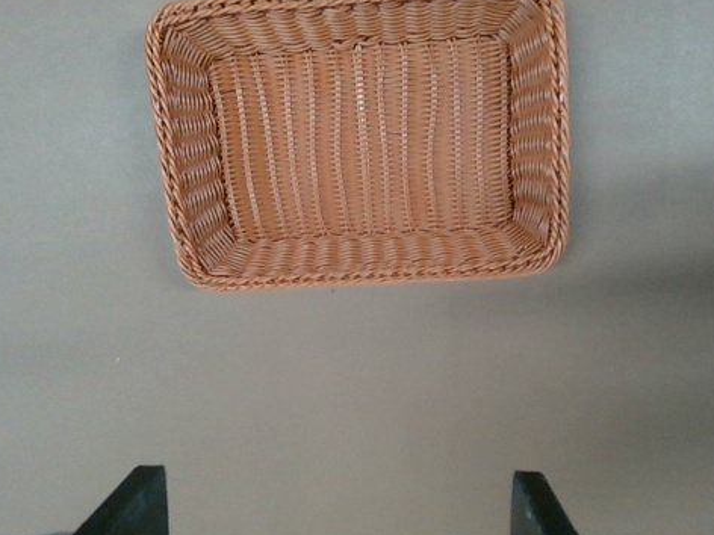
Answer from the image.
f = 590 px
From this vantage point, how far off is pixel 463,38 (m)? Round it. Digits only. 0.53
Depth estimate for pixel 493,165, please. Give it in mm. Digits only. 552
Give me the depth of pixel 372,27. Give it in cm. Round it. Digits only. 52
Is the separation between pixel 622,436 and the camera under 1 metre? Yes
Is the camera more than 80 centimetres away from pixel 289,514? No
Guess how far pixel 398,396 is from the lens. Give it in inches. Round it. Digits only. 24
